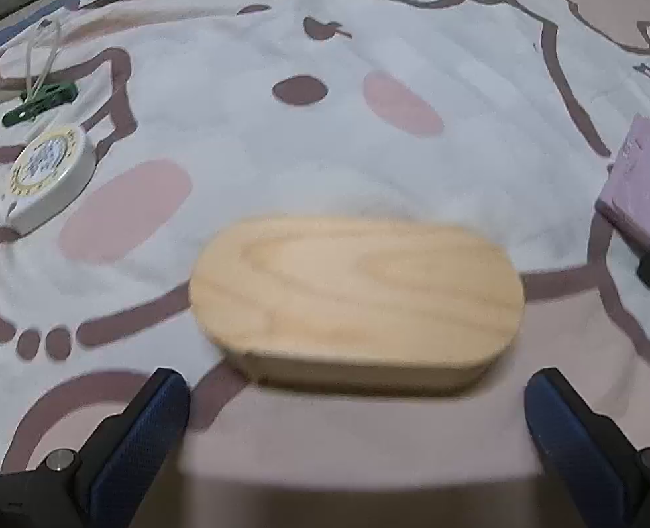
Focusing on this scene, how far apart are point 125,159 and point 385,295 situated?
0.436ft

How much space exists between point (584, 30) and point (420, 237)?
271 millimetres

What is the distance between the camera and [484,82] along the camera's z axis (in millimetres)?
182

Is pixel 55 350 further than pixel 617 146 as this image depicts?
No

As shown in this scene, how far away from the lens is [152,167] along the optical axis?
159mm

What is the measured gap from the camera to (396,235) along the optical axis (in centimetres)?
11.2

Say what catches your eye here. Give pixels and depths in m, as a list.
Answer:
- green plastic clip (41, 103): 0.182 m

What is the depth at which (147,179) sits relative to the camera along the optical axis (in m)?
0.16

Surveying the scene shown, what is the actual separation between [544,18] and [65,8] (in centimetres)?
35.4

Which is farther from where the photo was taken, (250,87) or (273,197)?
(250,87)

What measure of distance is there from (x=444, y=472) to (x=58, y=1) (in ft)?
1.37

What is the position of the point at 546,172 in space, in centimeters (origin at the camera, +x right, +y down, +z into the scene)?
(9.3, -3.9, 15.1)

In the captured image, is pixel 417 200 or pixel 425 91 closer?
pixel 417 200

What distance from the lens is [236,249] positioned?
0.11 metres

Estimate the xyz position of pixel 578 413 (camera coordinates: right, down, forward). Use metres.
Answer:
(0.059, 0.035, 0.077)

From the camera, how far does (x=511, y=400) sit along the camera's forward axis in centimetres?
10.4

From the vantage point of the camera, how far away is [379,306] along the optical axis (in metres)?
0.10

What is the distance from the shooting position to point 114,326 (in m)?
0.12
